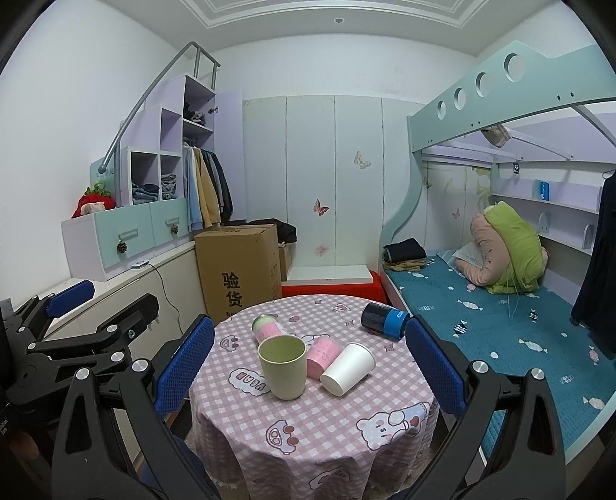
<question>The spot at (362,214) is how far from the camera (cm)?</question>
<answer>In camera coordinates, the spot at (362,214) has a depth of 191.4 cm.</answer>
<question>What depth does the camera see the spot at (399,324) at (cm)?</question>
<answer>The distance from the camera to the spot at (399,324) is 49.3 cm.</answer>
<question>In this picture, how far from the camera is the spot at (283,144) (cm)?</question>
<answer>The estimated depth of the spot at (283,144) from the camera is 180.5 cm.</answer>
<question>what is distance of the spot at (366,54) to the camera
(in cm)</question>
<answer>In camera coordinates, the spot at (366,54) has a depth of 154.3 cm.</answer>
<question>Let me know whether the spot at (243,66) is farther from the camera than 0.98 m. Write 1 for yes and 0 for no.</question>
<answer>1</answer>
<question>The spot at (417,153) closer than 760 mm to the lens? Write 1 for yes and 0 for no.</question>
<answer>0</answer>
